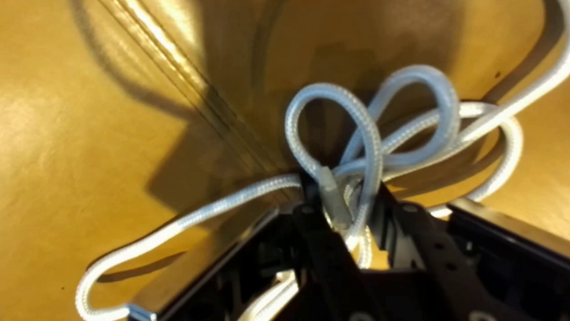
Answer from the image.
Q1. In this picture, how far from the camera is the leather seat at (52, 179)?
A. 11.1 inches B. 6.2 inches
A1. B

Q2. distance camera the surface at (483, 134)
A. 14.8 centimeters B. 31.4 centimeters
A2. A

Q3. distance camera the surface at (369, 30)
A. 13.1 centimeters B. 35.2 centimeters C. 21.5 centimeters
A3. A

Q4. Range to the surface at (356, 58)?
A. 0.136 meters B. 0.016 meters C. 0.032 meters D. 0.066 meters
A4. A

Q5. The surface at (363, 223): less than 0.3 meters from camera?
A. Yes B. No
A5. A

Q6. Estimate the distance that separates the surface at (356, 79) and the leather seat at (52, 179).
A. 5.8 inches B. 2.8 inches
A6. A

